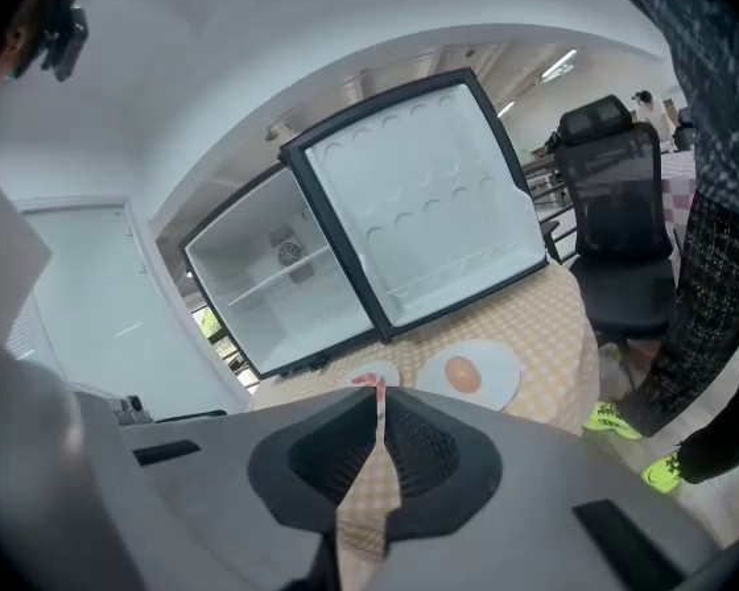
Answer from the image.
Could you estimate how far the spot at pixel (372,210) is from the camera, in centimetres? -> Estimated at 35 centimetres.
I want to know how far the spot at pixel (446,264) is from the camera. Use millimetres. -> 373 millimetres or so.
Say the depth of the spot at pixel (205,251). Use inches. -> 19 inches or so.
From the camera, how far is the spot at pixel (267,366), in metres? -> Approximately 0.55 metres.
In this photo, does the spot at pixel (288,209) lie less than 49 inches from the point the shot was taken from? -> Yes.
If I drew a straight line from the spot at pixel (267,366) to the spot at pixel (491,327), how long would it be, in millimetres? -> Straight line: 592 millimetres.
